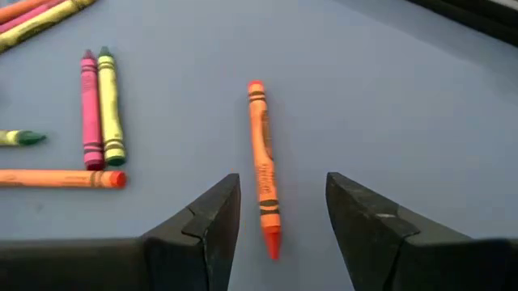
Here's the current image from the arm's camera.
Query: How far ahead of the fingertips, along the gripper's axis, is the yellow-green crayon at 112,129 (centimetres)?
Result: 3.9 cm
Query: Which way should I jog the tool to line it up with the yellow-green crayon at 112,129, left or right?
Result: Left
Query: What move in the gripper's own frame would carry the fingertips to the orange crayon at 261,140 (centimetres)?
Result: Left 0.9 cm; up 1.2 cm; forward 2.7 cm
